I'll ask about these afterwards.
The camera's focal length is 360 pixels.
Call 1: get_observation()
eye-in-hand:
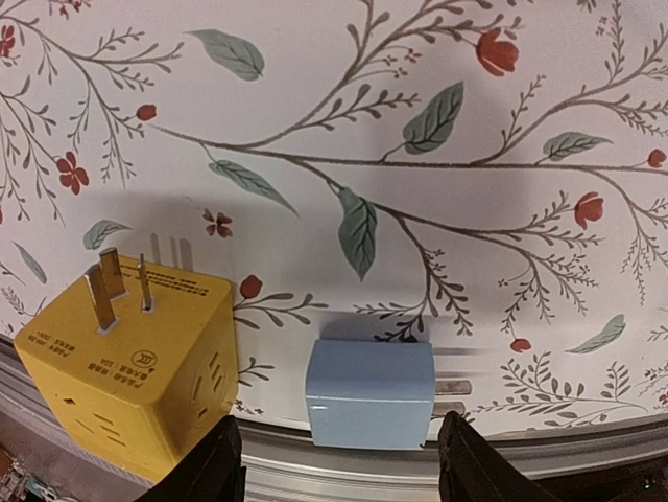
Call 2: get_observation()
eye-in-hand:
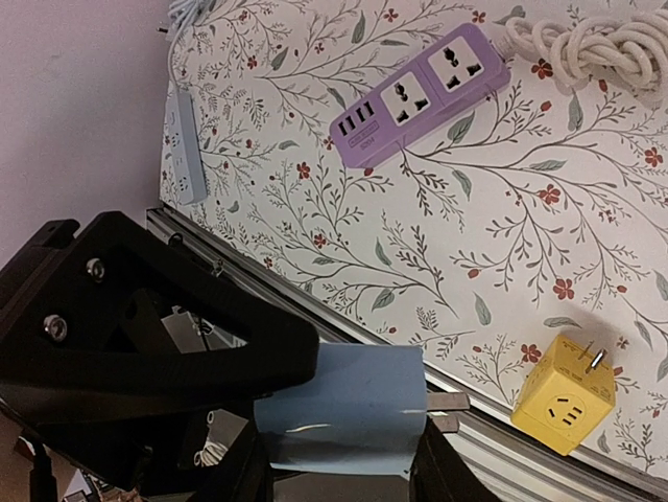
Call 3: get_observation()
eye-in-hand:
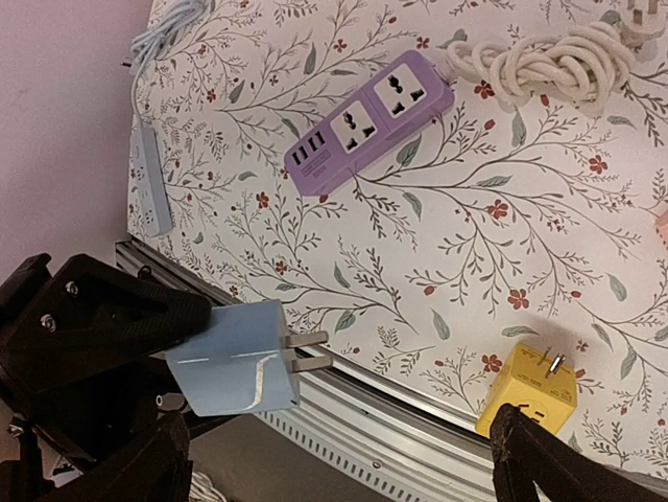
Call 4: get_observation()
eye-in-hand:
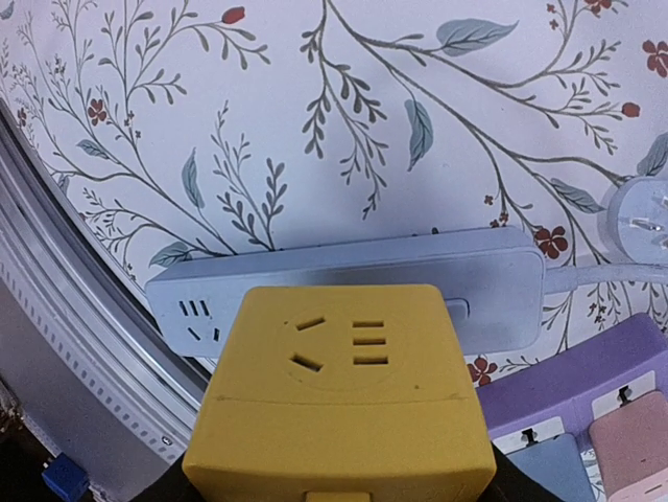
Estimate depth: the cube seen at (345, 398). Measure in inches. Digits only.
2.6
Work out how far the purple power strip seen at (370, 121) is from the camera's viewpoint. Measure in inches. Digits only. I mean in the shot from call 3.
10.7
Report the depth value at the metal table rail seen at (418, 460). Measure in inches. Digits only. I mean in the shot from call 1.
6.9
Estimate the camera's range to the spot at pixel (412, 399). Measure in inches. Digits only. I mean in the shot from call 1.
3.6
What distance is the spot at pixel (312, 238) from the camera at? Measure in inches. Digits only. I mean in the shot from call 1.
4.4
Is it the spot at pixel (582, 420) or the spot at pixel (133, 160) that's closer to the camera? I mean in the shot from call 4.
spot at pixel (582, 420)
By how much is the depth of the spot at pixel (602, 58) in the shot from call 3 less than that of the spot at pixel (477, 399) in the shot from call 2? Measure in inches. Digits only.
5.5
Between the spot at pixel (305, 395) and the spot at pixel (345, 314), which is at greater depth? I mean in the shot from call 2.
spot at pixel (345, 314)
